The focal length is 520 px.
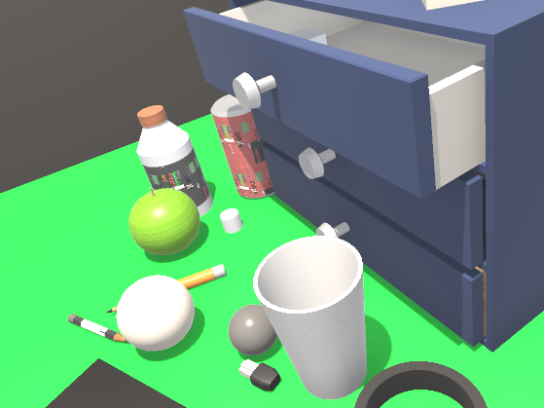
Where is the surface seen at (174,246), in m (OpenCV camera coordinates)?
(-0.105, 0.047, 0.577)

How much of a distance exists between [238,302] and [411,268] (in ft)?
0.588

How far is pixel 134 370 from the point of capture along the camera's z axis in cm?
47.5

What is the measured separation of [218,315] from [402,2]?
32.5 centimetres

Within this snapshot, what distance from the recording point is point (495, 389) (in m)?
0.367

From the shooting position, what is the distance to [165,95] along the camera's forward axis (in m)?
0.924

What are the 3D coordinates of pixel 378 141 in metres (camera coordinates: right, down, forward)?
(0.064, -0.037, 0.304)

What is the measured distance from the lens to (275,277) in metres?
0.390

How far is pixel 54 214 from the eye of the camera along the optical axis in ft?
2.464

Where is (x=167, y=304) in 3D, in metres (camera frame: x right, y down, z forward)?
(-0.088, 0.086, 0.454)

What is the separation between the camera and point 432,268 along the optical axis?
0.392 metres

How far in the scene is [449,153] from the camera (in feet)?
0.954

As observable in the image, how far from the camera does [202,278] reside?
0.543m

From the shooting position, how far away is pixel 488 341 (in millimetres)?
391
